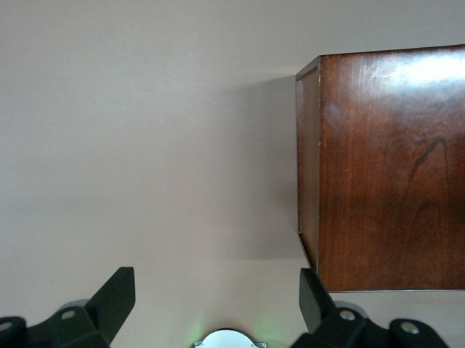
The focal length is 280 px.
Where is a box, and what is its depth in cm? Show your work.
Location: (385, 167)
Opposite edges: (379, 51), (383, 289)
Size in pixels = sqrt((383 - 379)^2 + (289 - 51)^2) = 238 px
Physical size: about 33.7 cm
Depth = focal length * physical size / size in pixels = 280 * 33.7 / 238 = 39.6 cm
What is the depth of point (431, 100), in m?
0.36
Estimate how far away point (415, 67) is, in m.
0.35
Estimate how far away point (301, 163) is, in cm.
55.3
